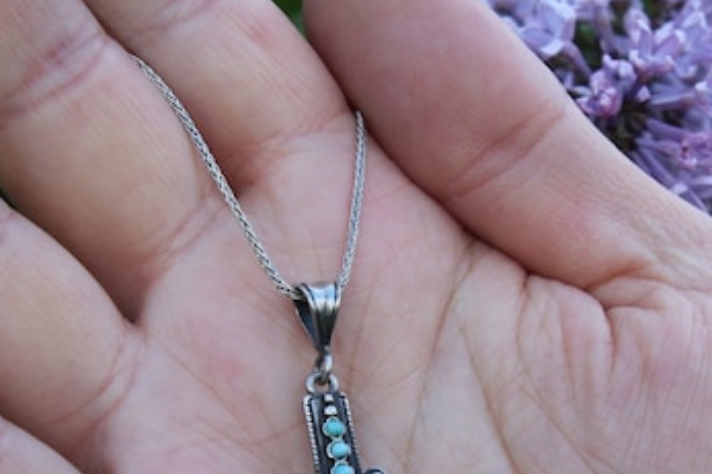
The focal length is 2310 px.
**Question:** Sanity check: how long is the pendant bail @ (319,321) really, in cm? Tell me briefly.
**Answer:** Somewhere around 1.2 centimeters.

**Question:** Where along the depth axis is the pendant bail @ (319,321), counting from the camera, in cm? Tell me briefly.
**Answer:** I'd estimate 27.5 centimeters.

